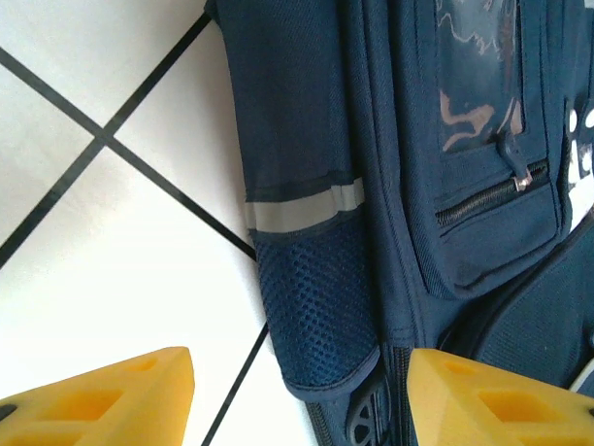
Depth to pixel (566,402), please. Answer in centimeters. 6.6 cm
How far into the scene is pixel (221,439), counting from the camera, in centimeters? 15.9 cm
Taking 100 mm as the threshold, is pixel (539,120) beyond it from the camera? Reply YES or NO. YES
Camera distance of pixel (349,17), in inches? 5.2 in
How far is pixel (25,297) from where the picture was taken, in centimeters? 11.7 cm
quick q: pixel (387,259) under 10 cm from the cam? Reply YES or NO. NO
